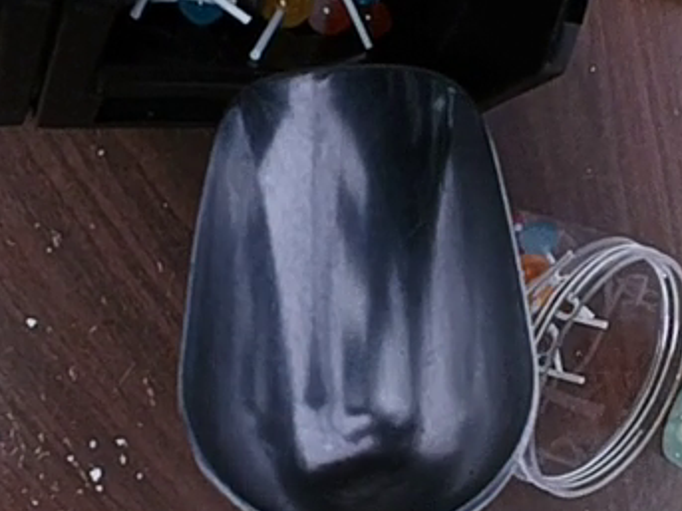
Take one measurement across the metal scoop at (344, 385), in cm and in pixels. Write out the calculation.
True size ≈ 5.7 cm
Endpoints: (184, 409), (534, 357)
Apparent size = √((534 - 184)² + (409 - 357)²) = 354 px
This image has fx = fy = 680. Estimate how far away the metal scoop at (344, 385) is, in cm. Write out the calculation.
Distance from the camera = focal length · true size / apparent size = 680 · 5.7 / 354 = 10.9 cm
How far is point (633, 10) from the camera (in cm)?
31.6
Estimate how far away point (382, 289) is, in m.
0.12
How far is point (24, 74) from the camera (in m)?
0.12
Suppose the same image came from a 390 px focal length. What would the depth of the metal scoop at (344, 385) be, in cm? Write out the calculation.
Distance from the camera = focal length · true size / apparent size = 390 · 5.7 / 354 = 6.3 cm
